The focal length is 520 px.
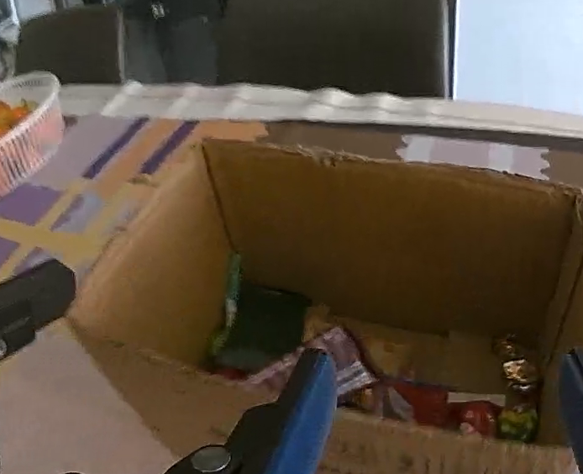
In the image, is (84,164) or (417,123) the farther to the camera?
(84,164)

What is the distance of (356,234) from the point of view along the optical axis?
0.307 metres

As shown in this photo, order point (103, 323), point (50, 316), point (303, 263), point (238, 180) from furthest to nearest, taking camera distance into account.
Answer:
point (303, 263)
point (238, 180)
point (103, 323)
point (50, 316)

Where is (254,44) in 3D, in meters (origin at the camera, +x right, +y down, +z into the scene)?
(-0.070, -0.295, 0.772)

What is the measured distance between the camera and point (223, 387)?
189mm

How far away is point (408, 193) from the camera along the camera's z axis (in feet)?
0.887

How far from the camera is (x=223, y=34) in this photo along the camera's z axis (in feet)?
2.590

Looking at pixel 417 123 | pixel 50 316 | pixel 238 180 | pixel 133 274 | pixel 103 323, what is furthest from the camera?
pixel 417 123

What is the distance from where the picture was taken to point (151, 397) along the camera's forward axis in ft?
0.787

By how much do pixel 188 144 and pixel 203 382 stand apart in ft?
1.514

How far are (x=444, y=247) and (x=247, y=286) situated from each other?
15.6 centimetres

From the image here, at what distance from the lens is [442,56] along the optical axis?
0.668 m

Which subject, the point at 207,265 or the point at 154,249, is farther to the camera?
the point at 207,265

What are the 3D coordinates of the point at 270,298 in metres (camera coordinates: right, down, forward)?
(-0.016, 0.044, 0.371)

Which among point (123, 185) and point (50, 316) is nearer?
point (50, 316)

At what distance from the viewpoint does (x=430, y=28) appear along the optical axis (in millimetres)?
659

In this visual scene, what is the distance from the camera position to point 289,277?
14.27 inches

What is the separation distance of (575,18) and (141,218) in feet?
4.015

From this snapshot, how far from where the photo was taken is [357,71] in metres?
0.720

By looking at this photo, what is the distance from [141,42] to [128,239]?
185.7 centimetres

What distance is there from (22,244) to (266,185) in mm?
367

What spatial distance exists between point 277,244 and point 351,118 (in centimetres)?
29.9

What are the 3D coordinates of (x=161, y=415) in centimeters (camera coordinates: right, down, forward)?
(-7.3, 9.1, 25.7)
